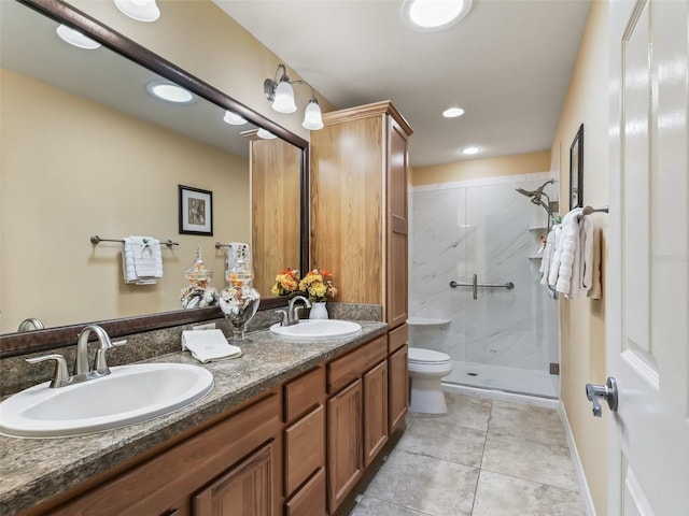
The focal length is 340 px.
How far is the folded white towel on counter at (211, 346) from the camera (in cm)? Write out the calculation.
Edges: (184, 349), (239, 347)
Actual span ≈ 20.7 cm
Apparent span = sqrt((239 - 184)^2 + (349 - 347)^2) = 55 px
Depth = focal length * actual span / apparent span = 340 * 20.7 / 55 = 128.0 cm
